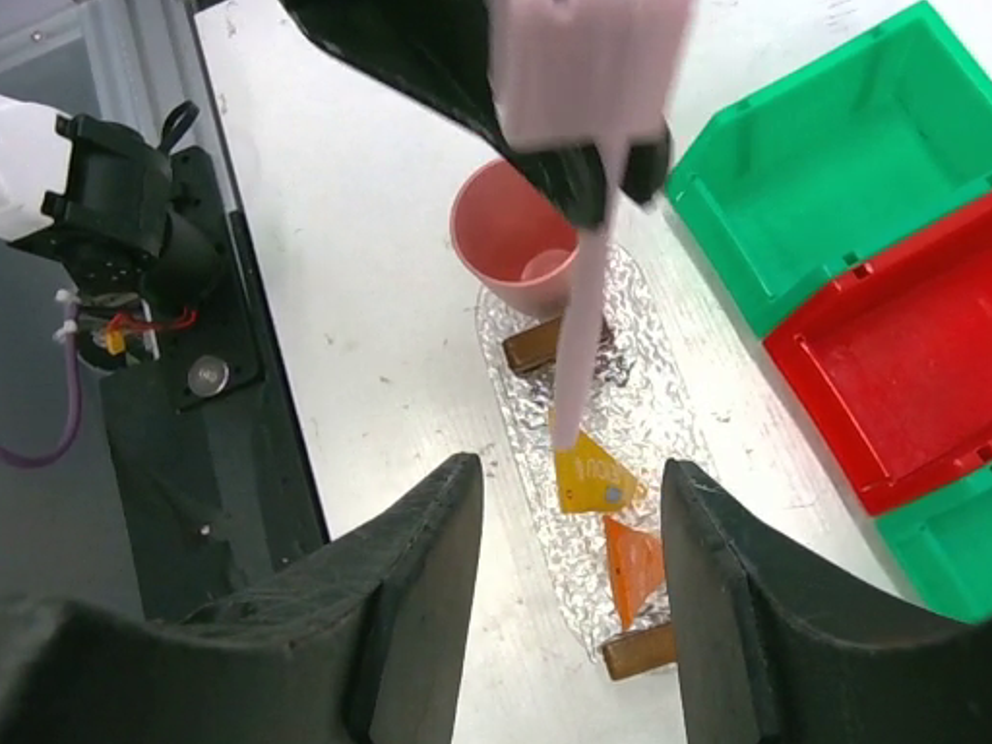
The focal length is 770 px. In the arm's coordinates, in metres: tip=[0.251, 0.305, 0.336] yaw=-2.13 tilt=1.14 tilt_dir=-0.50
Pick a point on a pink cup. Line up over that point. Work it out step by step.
Pink cup: pixel (516, 243)
Going straight down, the gripper lands at: (633, 539)
Gap right in the picture ~ -0.081 m
Gap up in the picture ~ 0.196 m
Picture right, in the arm's axes = (cos(yaw), sin(yaw)) = (cos(-2.13), sin(-2.13)) = (-0.531, -0.848)
Picture up, in the arm's axes = (-sin(yaw), cos(yaw)) = (0.848, -0.531)
Move = gap right * picture right + gap up * picture up = -0.081 * (-0.531, -0.848) + 0.196 * (0.848, -0.531) = (0.209, -0.035) m
Target = tip + move = (0.251, 0.305) + (0.209, -0.035) = (0.460, 0.270) m
Distance to move = sqrt(0.209**2 + (-0.035)**2) = 0.212 m
Lined up before moving (within 0.02 m)? 0.212 >= 0.02, so no
